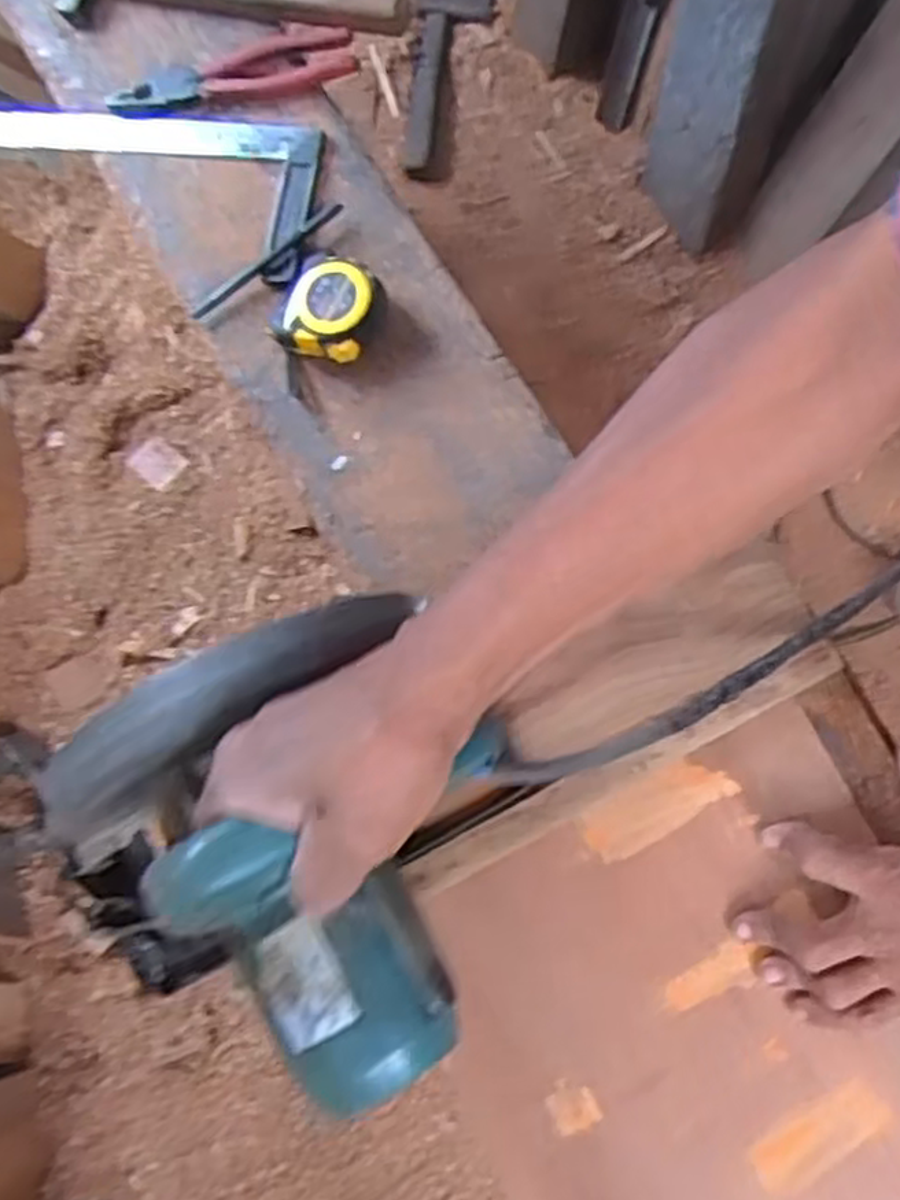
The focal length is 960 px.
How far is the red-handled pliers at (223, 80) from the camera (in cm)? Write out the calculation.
Opposite edges: (110, 111), (353, 37)
Real span across the line of sight ~ 20.0 cm
Span in pixels = sqrt((353 - 110)**2 + (111 - 37)**2) = 254 px
Distance = focal length * real span / span in pixels = 960 * 20.0 / 254 = 75.6 cm
